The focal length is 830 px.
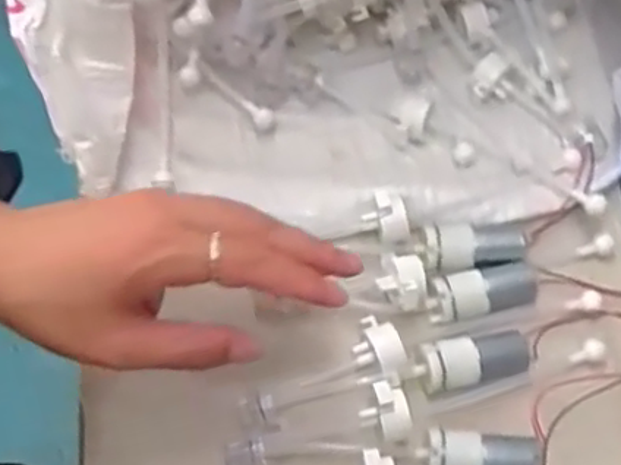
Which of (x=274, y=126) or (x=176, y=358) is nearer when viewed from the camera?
(x=176, y=358)

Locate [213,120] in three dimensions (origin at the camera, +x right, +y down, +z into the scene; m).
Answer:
(-0.062, -0.072, 0.539)

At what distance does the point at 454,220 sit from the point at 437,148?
60mm

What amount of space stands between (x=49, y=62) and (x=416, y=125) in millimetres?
220

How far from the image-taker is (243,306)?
0.471m

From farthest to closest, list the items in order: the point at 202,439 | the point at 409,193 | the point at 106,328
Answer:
the point at 409,193 → the point at 202,439 → the point at 106,328

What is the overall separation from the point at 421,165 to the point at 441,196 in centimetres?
3.8

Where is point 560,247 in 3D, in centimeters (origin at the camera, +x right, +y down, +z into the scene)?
(14.9, 0.9, 49.4)

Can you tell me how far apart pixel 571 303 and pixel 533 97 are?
0.145 meters

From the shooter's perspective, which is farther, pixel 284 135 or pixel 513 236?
pixel 284 135

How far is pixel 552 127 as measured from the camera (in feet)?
1.749

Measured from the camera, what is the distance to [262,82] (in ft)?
1.791

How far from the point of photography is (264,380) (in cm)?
46.4

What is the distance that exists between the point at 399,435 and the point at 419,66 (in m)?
0.249

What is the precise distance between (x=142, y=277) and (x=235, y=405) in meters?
0.128

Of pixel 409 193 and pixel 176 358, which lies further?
pixel 409 193

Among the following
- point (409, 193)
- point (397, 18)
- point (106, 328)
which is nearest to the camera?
point (106, 328)

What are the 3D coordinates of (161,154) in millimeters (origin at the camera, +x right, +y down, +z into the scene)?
(-92, -48, 519)

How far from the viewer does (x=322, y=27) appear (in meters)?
0.564

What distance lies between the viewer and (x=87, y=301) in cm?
35.4

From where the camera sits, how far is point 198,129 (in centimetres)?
53.8

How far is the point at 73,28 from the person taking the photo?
0.467 m

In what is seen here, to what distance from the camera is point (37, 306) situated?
0.357 metres
